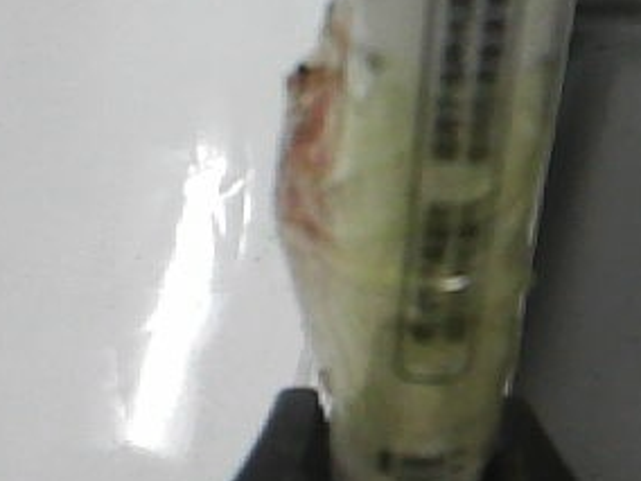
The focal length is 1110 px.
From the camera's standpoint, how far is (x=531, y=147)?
80 millimetres

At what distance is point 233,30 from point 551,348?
89.2 centimetres

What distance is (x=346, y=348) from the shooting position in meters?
0.092

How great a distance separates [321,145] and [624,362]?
3.427 feet

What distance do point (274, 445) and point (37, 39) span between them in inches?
6.72

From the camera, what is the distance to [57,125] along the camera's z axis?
247 mm

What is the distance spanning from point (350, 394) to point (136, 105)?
173 millimetres

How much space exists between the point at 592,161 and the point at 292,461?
1.126 meters

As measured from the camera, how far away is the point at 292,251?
0.102 metres

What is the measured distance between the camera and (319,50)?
3.38 inches

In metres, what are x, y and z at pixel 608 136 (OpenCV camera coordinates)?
(0.312, -0.112, 1.185)

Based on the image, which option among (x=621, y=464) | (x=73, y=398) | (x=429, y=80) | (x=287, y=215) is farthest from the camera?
(x=621, y=464)

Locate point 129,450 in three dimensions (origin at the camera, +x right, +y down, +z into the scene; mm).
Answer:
(-39, 43, 239)

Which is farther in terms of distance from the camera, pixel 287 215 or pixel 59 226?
pixel 59 226

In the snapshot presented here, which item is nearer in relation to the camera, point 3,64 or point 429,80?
point 429,80

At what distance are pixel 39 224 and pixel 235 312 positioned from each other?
0.046m

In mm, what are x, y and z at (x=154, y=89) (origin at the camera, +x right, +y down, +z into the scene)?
(-38, -35, 257)

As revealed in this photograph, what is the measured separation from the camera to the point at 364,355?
0.091 metres

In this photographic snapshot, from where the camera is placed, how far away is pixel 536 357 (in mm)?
1113

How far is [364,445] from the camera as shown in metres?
0.094

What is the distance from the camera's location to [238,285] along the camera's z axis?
0.838 feet

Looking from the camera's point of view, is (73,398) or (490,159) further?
(73,398)

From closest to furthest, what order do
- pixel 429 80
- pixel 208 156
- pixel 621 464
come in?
pixel 429 80 → pixel 208 156 → pixel 621 464
